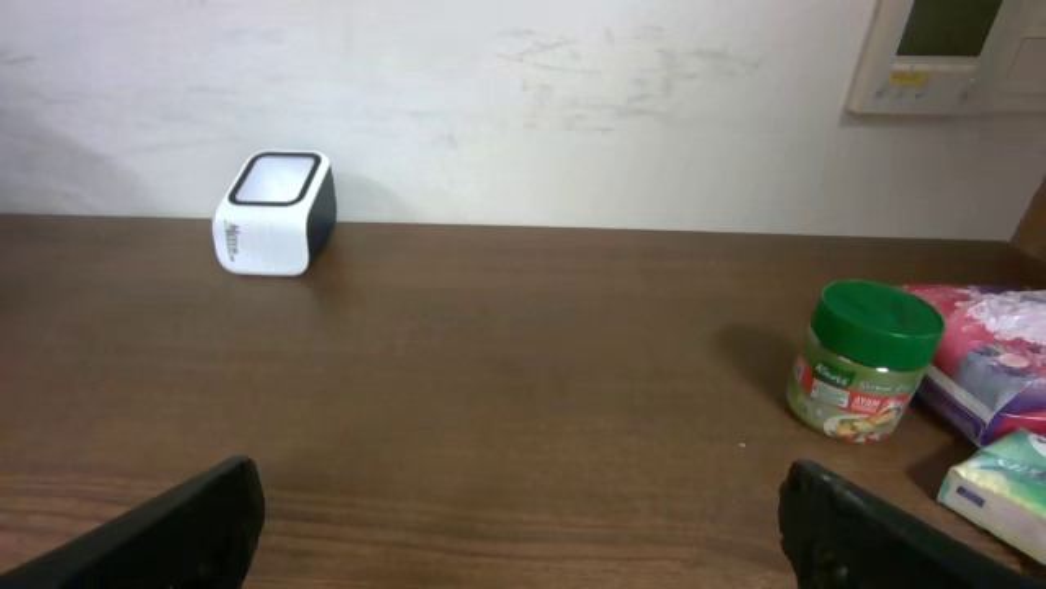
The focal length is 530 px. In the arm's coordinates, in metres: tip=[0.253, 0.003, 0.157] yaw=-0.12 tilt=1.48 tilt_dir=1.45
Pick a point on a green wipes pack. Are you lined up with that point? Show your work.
Green wipes pack: pixel (992, 490)
Spot straight below the gripper: below the picture
Error right in the picture ≈ 0.244 m
Error up in the picture ≈ 0.121 m
Picture right, in the arm's axes = (cos(yaw), sin(yaw)) = (cos(-0.12), sin(-0.12)) = (0.993, -0.120)
Picture up, in the arm's axes = (-sin(yaw), cos(yaw)) = (0.120, 0.993)
Move = error right × picture right + error up × picture up = 0.244 × (0.993, -0.120) + 0.121 × (0.120, 0.993) = (0.257, 0.091) m
New position = tip + move = (0.253, 0.003) + (0.257, 0.091) = (0.510, 0.094) m
Distance to move = √(0.257² + 0.091²) = 0.273 m
Lined up (within 0.02 m)? 0.273 ≥ 0.02, so no
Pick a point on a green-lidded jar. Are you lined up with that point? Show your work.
Green-lidded jar: pixel (876, 328)
Spot straight below the gripper: below the picture
Error right in the picture ≈ 0.201 m
Error up in the picture ≈ 0.183 m
Picture right, in the arm's axes = (cos(yaw), sin(yaw)) = (cos(-0.12), sin(-0.12)) = (0.993, -0.120)
Picture up, in the arm's axes = (-sin(yaw), cos(yaw)) = (0.120, 0.993)
Move = error right × picture right + error up × picture up = 0.201 × (0.993, -0.120) + 0.183 × (0.120, 0.993) = (0.222, 0.158) m
New position = tip + move = (0.253, 0.003) + (0.222, 0.158) = (0.475, 0.161) m
Distance to move = √(0.222² + 0.158²) = 0.272 m
Lined up (within 0.02 m)? 0.272 ≥ 0.02, so no
